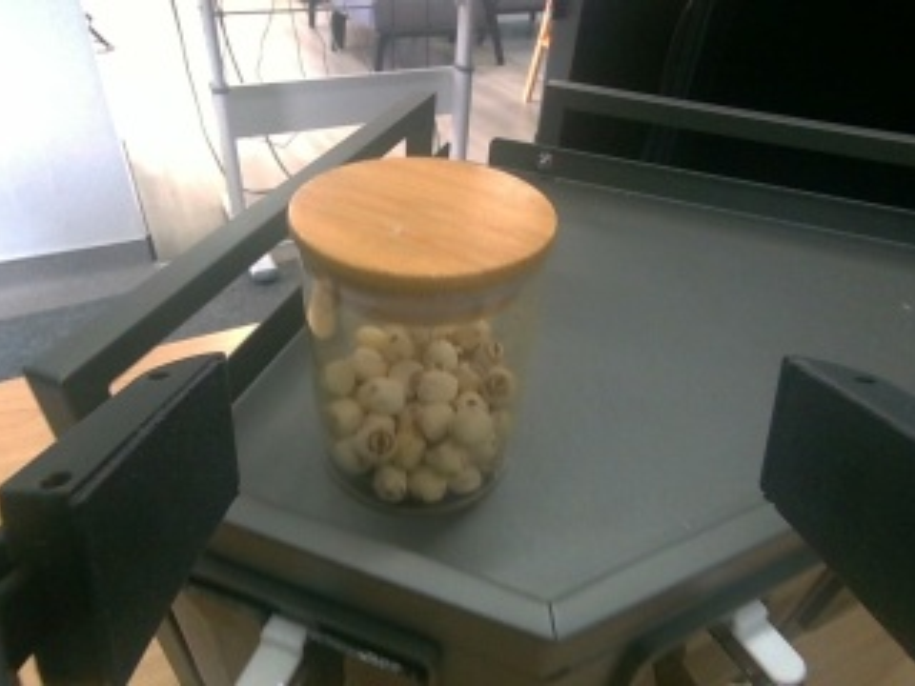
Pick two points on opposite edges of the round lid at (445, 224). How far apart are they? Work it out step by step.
True size ≈ 6.2 cm
Opposite edges: (290, 224), (553, 224)
Size in the image = 553 − 290 = 263 px
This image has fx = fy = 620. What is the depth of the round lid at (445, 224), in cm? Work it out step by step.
Distance from the camera = focal length × true size / size in the image = 620 × 6.2 / 263 = 14.6 cm
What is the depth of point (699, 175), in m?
0.35
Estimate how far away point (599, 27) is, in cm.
132.3
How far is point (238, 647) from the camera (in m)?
0.18
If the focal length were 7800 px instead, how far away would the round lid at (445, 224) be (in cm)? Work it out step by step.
Distance from the camera = focal length × true size / size in the image = 7800 × 6.2 / 263 = 183.9 cm
